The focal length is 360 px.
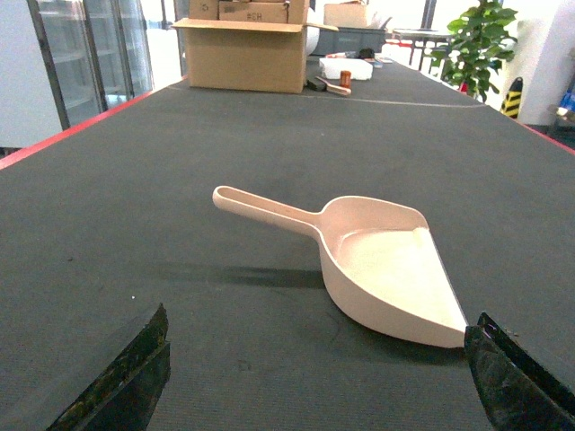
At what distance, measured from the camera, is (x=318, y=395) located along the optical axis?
0.996 ft

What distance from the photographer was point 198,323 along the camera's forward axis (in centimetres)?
36.7

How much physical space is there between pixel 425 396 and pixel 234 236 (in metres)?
0.313

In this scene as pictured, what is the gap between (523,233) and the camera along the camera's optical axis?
560 mm

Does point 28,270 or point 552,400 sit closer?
point 552,400

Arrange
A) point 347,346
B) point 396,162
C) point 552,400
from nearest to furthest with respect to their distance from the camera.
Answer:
point 552,400
point 347,346
point 396,162

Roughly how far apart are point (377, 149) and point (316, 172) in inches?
9.23

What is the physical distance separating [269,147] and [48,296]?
578mm

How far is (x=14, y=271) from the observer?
0.426 metres

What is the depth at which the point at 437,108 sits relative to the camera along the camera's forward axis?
1340 mm

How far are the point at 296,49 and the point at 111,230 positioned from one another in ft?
3.659

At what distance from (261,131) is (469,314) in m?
0.736

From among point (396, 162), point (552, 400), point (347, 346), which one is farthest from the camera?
point (396, 162)

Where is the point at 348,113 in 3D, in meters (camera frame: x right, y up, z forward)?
(0.169, 0.368, 1.194)

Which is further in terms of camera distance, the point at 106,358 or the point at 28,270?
the point at 28,270

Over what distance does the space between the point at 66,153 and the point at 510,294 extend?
0.857m

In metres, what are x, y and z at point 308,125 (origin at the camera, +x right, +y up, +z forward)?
(0.034, 0.289, 1.050)

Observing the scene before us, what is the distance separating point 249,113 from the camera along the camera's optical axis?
1.133m

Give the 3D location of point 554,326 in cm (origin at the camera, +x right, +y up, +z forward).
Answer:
(27.8, -11.1, 38.7)

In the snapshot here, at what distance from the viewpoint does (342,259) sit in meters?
0.468

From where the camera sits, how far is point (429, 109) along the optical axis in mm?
1303

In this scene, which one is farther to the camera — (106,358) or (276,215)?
(276,215)

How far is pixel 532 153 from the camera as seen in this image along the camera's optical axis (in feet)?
3.044
